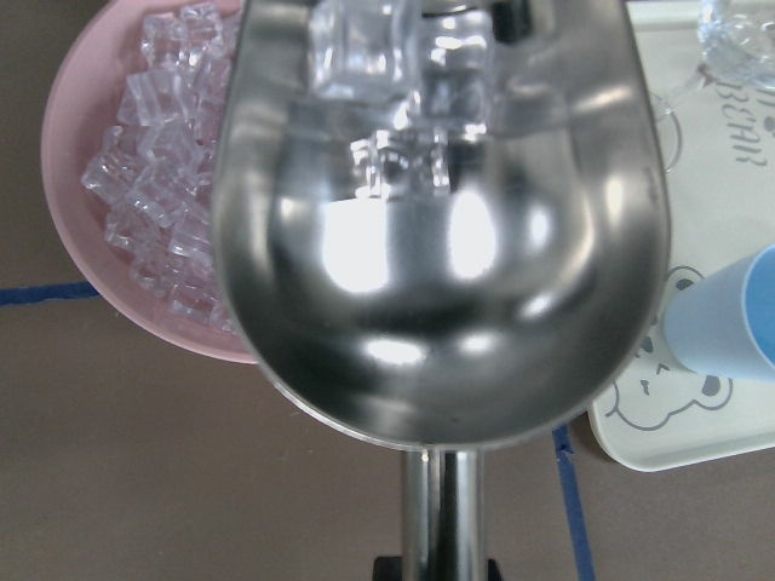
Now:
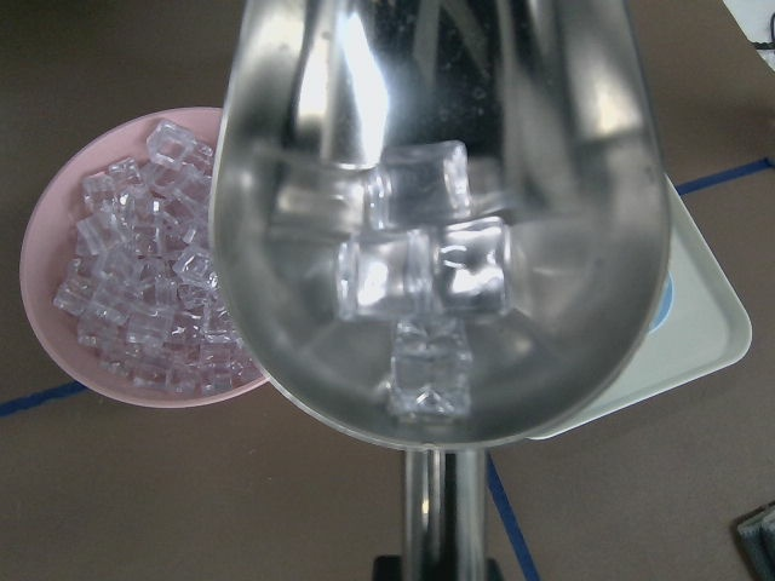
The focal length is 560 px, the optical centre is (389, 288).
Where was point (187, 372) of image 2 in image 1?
hidden
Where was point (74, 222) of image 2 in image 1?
[123, 74]
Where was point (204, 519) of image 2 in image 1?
[222, 486]
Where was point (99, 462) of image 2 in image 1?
[104, 390]
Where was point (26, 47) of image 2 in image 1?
out of view
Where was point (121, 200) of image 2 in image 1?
[191, 59]
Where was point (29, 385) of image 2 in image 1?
[28, 275]
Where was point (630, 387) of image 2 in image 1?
[754, 430]
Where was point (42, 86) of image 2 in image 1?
out of view
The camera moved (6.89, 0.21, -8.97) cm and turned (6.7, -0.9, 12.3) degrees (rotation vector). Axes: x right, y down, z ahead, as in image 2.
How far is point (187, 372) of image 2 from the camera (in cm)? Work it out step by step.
Match in image 1: hidden, so can't triangulate
Depth by eye ≈ 36.3 cm
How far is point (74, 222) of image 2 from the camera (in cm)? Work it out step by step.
Match in image 1: (123, 74)
Lens distortion: small
Without the rotation = (123, 74) rotated by (-6.7, 0.9, -12.3) degrees = (111, 204)
Shift in x = 111 - 74 = 37 px
Pixels from centre = 111 - 389 = -278 px
Depth = (focal length × move right - pixels from centre × move ahead) / shift = (560 × 6.89 - (-278) × (-8.97)) / 37 = (3858.4 - 2493.66) / 37 = 1364.74 / 37 = 36.9 cm
